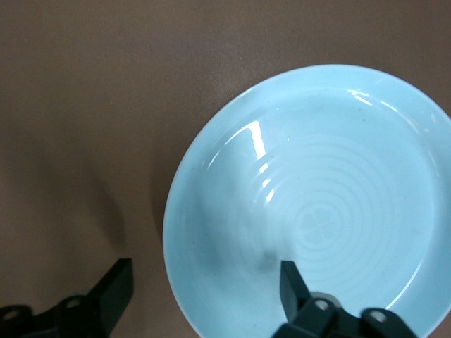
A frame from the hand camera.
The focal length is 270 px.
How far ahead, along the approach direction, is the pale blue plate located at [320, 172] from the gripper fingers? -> The pale blue plate located at [320, 172] is 0.7 centimeters ahead.
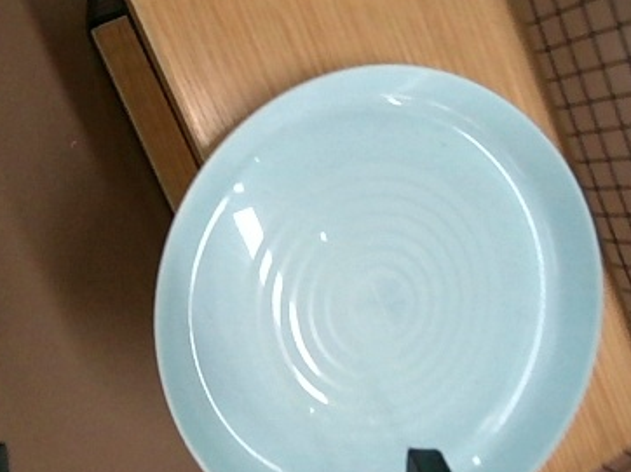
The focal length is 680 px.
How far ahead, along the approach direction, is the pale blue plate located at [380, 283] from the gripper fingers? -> The pale blue plate located at [380, 283] is 9.6 centimeters ahead.
